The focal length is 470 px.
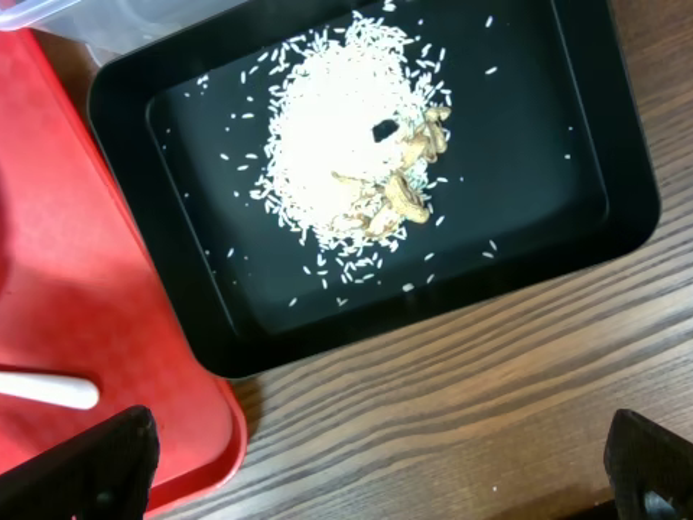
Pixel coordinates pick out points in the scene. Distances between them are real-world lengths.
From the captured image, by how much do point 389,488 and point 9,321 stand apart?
28.4 cm

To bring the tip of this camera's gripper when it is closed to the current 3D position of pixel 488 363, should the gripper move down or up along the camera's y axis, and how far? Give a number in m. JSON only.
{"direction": "down", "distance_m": 0.032}

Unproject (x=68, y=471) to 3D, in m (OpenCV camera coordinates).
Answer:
(-0.041, 0.031, 0.072)

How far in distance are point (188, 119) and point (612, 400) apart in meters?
0.320

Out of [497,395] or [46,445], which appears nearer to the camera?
[497,395]

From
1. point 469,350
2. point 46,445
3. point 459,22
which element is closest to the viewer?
point 459,22

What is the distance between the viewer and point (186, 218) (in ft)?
0.991

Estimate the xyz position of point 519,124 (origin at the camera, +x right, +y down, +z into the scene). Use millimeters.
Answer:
(100, -78, 264)

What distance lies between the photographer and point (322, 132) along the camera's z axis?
278 mm

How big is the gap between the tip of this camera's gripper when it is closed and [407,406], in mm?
226

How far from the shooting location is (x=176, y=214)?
29.7 centimetres

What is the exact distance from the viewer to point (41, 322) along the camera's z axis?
0.331 m

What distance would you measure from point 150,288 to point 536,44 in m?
0.279

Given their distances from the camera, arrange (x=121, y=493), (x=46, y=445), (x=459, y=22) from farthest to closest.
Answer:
(x=46, y=445), (x=459, y=22), (x=121, y=493)

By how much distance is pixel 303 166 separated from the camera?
28.4 centimetres

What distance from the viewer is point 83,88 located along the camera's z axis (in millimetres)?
298

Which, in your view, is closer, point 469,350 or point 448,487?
point 469,350

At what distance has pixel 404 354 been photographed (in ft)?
0.992

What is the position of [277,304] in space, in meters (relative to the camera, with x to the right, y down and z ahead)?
(-0.043, 0.028, 0.305)

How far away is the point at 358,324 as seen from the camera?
29.2 centimetres

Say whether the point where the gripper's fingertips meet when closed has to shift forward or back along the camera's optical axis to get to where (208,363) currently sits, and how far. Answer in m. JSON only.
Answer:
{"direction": "forward", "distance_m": 0.184}

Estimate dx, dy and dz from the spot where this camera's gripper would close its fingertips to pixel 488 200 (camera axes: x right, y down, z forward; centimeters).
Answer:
(7.8, -7.0, 17.9)

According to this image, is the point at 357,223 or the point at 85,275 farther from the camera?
the point at 85,275

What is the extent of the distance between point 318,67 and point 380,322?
0.509ft

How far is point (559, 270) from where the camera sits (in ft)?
0.838

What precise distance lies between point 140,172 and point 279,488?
23.0cm

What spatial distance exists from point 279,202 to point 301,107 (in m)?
0.058
